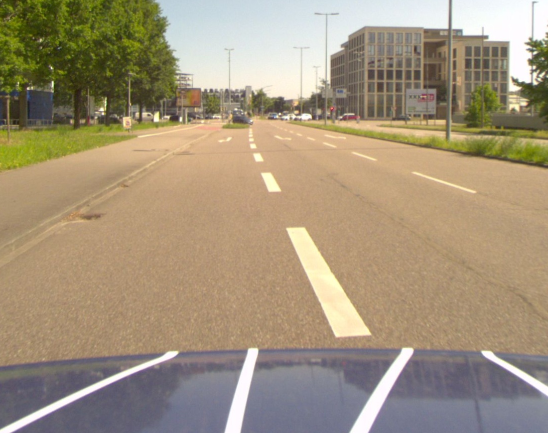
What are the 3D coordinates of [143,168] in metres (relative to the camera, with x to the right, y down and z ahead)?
(-3.93, -1.46, 13.52)

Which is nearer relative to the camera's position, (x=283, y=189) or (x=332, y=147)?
(x=283, y=189)

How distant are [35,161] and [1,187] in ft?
12.7

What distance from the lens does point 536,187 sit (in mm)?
9889

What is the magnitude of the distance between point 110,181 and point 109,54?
2278cm

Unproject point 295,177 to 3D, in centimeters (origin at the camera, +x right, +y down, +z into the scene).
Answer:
(52, -106, 1190)

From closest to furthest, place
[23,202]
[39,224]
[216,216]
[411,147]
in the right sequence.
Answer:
[39,224] < [216,216] < [23,202] < [411,147]

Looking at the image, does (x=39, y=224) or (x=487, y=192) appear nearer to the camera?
(x=39, y=224)

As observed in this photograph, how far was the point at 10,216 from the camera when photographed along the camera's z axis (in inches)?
284

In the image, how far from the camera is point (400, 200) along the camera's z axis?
8.81 m

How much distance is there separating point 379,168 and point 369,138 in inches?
593

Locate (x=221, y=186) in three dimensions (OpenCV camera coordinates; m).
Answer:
(-1.27, -0.75, 10.79)

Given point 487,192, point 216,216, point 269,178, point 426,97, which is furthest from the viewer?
point 426,97

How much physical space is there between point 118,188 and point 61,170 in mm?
3503

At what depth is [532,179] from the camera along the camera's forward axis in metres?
10.8

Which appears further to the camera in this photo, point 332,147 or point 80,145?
point 332,147

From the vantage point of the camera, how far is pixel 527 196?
894 cm

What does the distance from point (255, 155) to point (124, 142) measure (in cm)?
918

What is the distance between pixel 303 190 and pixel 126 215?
388 centimetres

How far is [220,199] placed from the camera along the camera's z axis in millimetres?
9187

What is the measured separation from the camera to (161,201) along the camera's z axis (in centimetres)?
907

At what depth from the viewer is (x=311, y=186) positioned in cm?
1054

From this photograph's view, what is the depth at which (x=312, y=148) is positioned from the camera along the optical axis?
20.8 metres
